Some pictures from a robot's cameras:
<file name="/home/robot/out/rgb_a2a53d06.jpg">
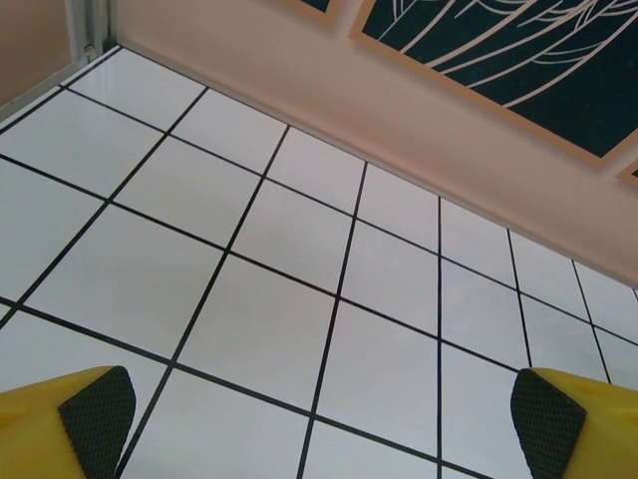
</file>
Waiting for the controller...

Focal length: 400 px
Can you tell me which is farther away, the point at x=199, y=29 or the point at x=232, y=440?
The point at x=199, y=29
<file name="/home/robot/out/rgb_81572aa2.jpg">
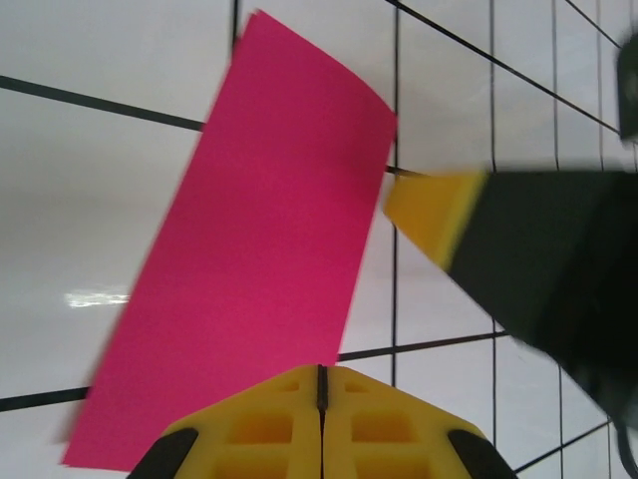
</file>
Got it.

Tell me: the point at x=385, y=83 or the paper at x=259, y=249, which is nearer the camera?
The paper at x=259, y=249
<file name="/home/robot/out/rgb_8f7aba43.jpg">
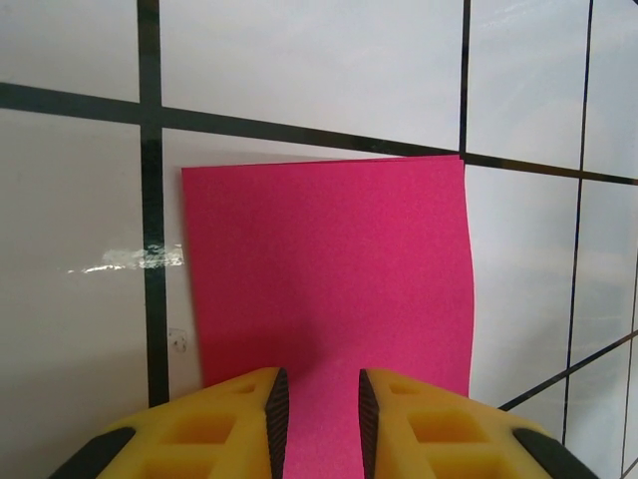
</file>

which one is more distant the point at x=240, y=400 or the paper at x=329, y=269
The paper at x=329, y=269
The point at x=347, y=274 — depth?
0.106 meters
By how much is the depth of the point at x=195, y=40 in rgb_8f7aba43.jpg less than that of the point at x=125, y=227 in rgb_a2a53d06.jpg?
0.223 meters
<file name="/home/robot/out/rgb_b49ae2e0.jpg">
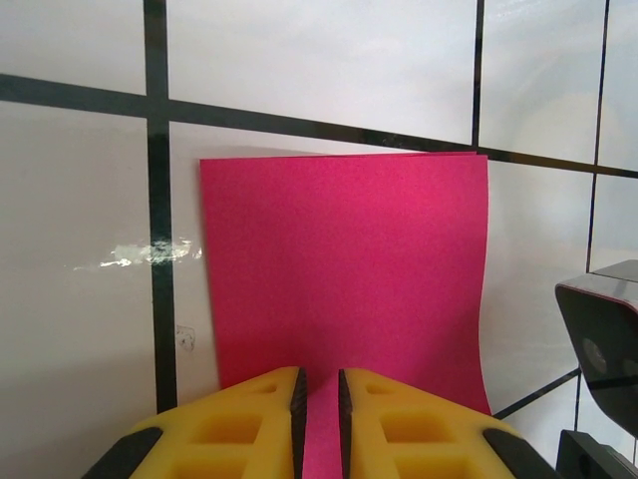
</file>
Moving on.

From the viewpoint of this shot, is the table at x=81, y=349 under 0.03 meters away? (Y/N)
N
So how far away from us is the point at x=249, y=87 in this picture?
0.082 meters
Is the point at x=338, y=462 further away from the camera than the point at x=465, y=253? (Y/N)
N
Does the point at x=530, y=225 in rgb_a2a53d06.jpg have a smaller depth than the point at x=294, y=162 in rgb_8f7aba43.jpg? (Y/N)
N
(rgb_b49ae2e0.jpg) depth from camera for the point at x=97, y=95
0.066 meters
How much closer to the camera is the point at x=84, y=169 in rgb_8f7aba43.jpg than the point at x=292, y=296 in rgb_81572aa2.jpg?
0.113 meters
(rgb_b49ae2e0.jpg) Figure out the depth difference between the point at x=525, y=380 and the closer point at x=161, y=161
0.091 meters
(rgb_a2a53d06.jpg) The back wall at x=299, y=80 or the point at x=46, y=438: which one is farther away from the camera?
The back wall at x=299, y=80
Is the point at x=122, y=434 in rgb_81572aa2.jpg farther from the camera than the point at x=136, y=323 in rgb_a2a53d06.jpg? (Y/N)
N
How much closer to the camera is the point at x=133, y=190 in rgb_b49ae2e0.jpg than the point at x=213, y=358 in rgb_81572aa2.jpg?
0.088 meters
